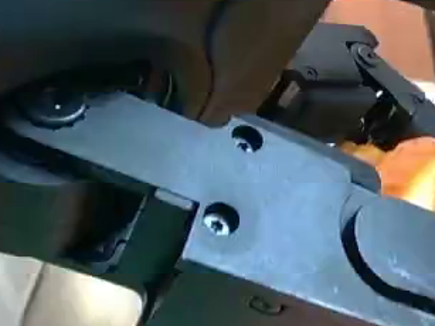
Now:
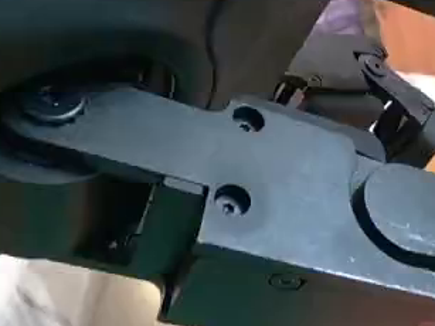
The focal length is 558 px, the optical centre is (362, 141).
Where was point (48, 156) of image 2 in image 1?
on the gripper
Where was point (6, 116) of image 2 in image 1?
on the gripper
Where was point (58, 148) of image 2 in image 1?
on the gripper
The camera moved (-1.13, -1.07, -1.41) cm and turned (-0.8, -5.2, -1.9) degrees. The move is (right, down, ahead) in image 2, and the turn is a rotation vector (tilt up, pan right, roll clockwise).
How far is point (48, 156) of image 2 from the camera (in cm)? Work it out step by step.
Same point in image 1: it moves with the camera, so can't triangulate
Depth: about 5.8 cm
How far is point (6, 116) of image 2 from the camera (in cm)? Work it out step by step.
Same point in image 1: it moves with the camera, so can't triangulate
Depth: about 5.6 cm
